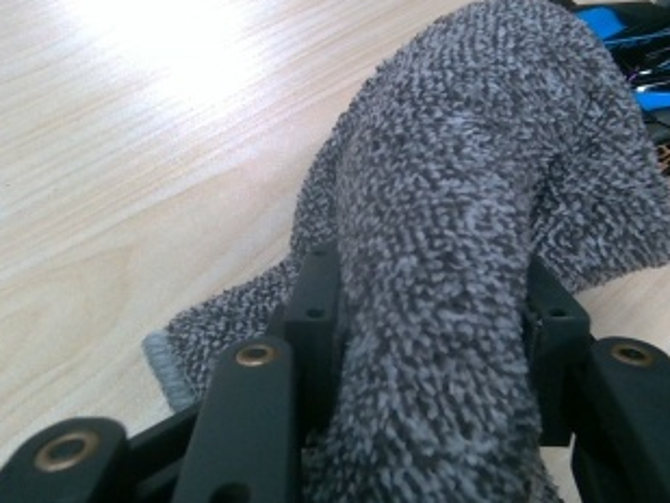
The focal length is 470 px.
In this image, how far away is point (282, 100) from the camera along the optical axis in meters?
0.188

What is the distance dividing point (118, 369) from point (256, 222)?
0.194 ft

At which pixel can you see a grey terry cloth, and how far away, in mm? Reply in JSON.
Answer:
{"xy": [484, 174], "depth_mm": 73}

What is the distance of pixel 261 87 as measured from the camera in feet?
0.632

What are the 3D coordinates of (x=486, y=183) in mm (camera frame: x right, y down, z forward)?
(24, -11, 72)

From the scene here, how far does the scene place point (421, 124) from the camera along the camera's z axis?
0.080 metres

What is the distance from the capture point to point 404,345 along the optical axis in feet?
0.209

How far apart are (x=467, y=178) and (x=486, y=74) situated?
0.085 feet

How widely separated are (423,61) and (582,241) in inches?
1.86

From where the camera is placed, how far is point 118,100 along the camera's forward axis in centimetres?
19.3

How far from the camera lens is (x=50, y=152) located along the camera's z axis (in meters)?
0.180

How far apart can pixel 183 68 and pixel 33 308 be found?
11.2 centimetres

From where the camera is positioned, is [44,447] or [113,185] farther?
[113,185]

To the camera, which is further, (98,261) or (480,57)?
(98,261)

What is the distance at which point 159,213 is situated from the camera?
6.39 inches

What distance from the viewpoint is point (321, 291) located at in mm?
80

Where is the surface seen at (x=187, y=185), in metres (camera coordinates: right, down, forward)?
(-0.051, -0.023, 0.168)
